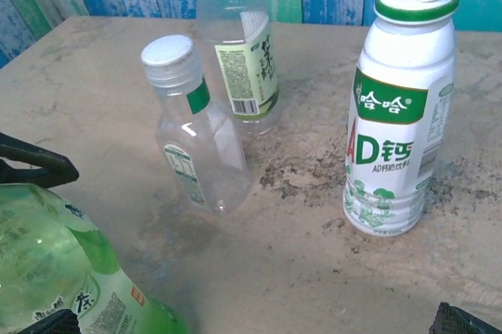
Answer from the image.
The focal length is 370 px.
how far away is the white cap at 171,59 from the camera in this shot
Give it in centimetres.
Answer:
around 24.4 cm
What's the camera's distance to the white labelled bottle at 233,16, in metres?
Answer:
around 0.313 m
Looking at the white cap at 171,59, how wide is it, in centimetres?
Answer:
around 3.9 cm
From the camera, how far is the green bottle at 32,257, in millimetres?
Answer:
around 142 mm
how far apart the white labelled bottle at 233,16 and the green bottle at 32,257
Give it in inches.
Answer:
around 10.3 in
